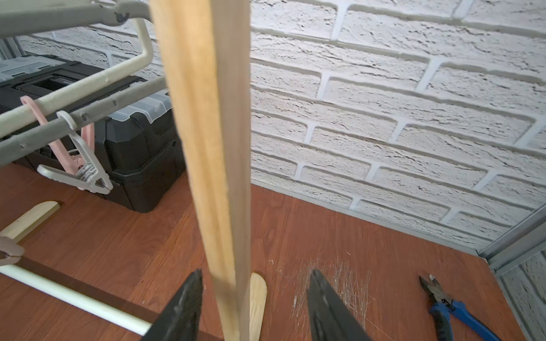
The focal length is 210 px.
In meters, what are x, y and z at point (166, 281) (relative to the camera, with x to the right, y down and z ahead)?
(-0.169, 0.163, 0.329)

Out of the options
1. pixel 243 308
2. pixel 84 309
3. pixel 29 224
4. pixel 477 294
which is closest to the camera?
pixel 243 308

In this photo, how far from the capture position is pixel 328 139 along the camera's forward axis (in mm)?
426

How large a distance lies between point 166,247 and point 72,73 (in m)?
0.387

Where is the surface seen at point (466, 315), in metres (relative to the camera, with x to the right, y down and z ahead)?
(0.296, 0.208, 0.363)

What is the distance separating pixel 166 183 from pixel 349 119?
14.64 inches

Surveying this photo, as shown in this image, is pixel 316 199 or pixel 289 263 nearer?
pixel 289 263

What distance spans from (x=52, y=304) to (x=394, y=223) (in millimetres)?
629

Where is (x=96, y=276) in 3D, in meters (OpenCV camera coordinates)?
(-0.276, 0.154, 0.315)

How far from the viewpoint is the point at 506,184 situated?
40.5 centimetres

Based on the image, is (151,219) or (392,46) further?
(151,219)

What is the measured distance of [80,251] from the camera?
33.5cm

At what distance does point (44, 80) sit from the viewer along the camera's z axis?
364 mm

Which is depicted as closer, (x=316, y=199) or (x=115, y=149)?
(x=115, y=149)

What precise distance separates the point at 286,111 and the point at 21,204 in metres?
0.532

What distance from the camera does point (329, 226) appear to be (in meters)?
0.461

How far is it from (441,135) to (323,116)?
0.195m

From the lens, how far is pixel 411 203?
0.473 meters

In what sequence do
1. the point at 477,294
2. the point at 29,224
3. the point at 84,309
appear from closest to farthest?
the point at 84,309, the point at 29,224, the point at 477,294

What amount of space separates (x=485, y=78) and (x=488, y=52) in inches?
1.32

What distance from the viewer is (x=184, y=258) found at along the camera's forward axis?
1.172 feet

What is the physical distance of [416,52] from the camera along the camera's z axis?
12.51 inches

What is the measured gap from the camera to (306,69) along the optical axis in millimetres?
358
